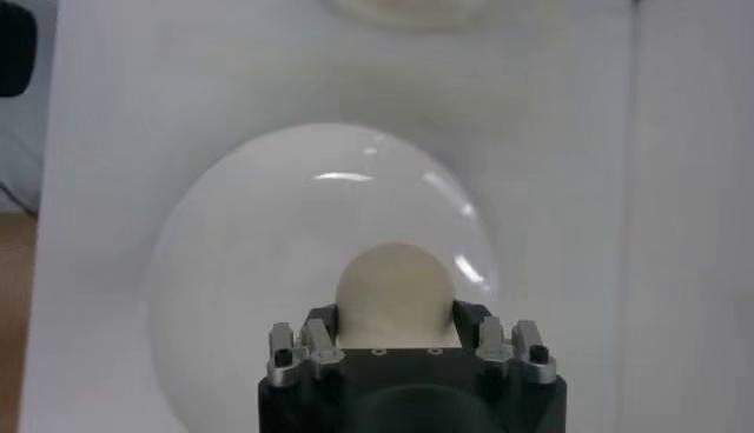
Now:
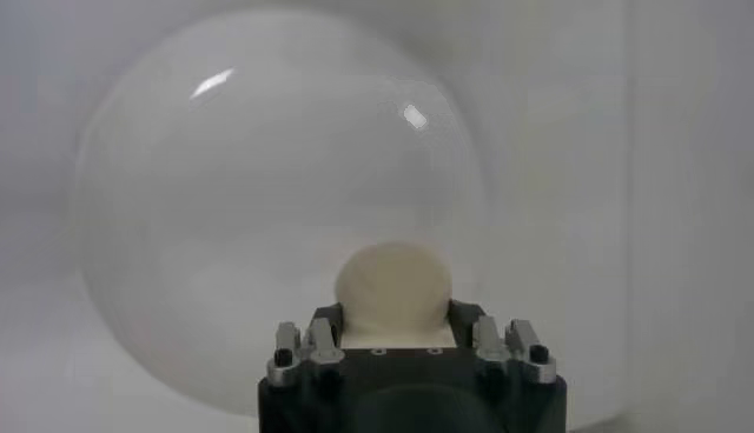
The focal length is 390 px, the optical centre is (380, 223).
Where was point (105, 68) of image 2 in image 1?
[193, 156]
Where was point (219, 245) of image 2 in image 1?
[266, 315]
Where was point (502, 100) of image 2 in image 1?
[519, 206]
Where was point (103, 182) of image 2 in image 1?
[177, 254]
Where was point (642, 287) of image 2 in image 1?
[634, 382]
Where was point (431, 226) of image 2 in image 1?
hidden
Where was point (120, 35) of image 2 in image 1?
[210, 131]
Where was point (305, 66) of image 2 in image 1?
[359, 168]
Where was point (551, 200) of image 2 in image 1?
[556, 296]
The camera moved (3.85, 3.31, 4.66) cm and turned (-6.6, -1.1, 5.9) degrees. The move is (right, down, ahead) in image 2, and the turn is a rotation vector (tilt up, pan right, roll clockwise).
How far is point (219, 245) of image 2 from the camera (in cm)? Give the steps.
In image 1: (266, 315)
Lens distortion: small
Without the rotation = (266, 315) rotated by (6.6, 1.1, -5.9) degrees = (284, 279)
Disparity in x = 284 − 219 = 65 px
Pixels from centre = 284 − 380 = -96 px
Depth = (focal length × move right − pixels from centre × move ahead) / disparity = (390 × 3.85 − (-96) × 4.66) / 65 = (1501.5 − (-447.36)) / 65 = 1948.86 / 65 = 30.0 cm
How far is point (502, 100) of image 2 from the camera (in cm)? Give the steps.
In image 1: (519, 206)
Lens distortion: small
Without the rotation = (519, 206) rotated by (6.6, 1.1, -5.9) degrees = (525, 145)
Disparity in y = 145 − 100 = 45 px
Pixels from centre = 145 − 223 = -78 px
Depth = (focal length × move down − pixels from centre × move ahead) / disparity = (390 × 3.31 − (-78) × 4.66) / 45 = (1290.9 − (-363.48)) / 45 = 1654.38 / 45 = 36.8 cm
